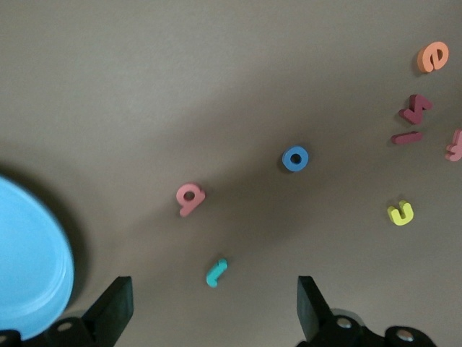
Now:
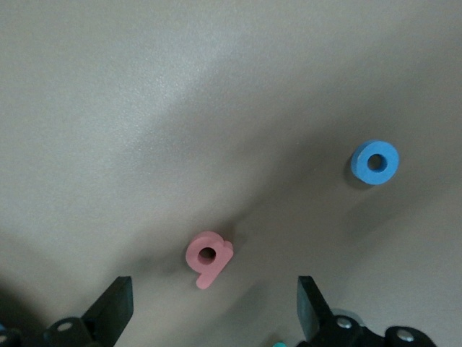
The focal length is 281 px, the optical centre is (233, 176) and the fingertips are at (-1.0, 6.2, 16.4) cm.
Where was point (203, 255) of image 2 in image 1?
[187, 195]
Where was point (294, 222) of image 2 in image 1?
[245, 186]
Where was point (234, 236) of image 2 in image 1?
[207, 187]
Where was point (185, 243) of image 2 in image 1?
[177, 187]
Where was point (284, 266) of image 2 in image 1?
[237, 213]
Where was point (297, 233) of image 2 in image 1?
[246, 192]
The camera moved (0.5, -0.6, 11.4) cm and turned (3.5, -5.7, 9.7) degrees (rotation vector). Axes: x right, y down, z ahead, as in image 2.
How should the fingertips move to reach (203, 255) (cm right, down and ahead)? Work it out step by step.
Match in image 1: (187, 195)
Lens distortion: small
With the camera's turn undone = (187, 195) rotated by (-3.5, 5.7, -9.7) degrees = (220, 217)
Parallax in y = 217 - 255 = -38 px
Pixels from centre = 217 - 176 = 41 px
Depth = (focal length × move down - pixels from centre × move ahead) / parallax = (281 × (-0.6) - 41 × 11.4) / (-38) = (-168.6 - 467.4) / (-38) = -636 / (-38) = 16.7 cm
Right of the camera = (x - centre x) × depth / focal length = (203 - 233) × 16.7 / 281 = -1.8 cm
Down from the camera = (y - centre y) × depth / focal length = (255 - 176) × 16.7 / 281 = 4.7 cm
From the fingertips = (right, down, depth) - fingertips = (-1.8, 4.7, 16.7) - (-1.0, 6.2, 16.4) = (-0.8, -1.5, 0.3) cm
If I closed now, would that point be between the fingertips? maybe
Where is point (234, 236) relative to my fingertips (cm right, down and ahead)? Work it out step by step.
Match in image 1: (207, 187)
Lens distortion: small
With the camera's turn undone = (207, 187) rotated by (-3.5, 5.7, -9.7) degrees = (239, 206)
Parallax in y = 206 - 236 = -30 px
Pixels from centre = 206 - 176 = 30 px
Depth = (focal length × move down - pixels from centre × move ahead) / parallax = (281 × (-0.6) - 30 × 11.4) / (-30) = (-168.6 - 342) / (-30) = -510.6 / (-30) = 17.0 cm
Right of the camera = (x - centre x) × depth / focal length = (234 - 233) × 17.0 / 281 = 0.1 cm
Down from the camera = (y - centre y) × depth / focal length = (236 - 176) × 17.0 / 281 = 3.6 cm
From the fingertips = (right, down, depth) - fingertips = (0.1, 3.6, 17.0) - (-1.0, 6.2, 16.4) = (1.1, -2.6, 0.6) cm
If I closed now, would that point be between the fingertips? no
